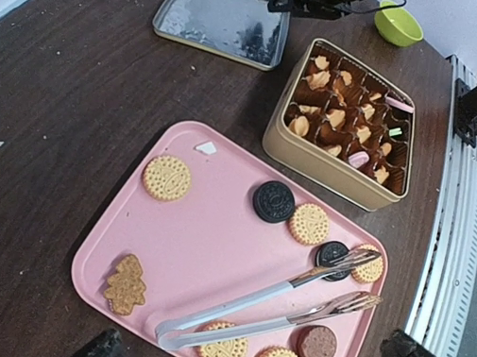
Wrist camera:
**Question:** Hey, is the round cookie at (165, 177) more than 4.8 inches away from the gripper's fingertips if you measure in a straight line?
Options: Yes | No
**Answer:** Yes

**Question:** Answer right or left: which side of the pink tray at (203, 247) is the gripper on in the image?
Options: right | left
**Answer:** right

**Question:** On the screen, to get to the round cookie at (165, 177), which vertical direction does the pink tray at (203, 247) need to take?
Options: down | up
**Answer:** up

